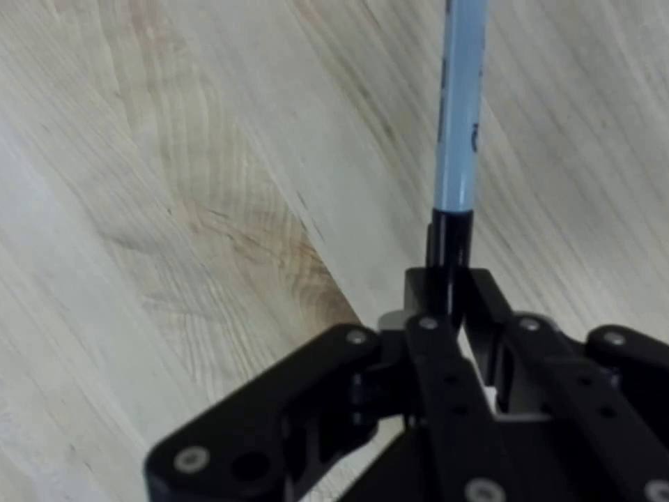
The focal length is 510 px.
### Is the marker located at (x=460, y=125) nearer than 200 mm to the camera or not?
Yep.

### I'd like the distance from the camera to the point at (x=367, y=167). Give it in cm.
About 19.5 cm.

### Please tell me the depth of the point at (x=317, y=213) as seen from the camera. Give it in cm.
About 20.5 cm.

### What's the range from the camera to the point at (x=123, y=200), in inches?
About 9.0 in.

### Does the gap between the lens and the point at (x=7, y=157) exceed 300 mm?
Nope.

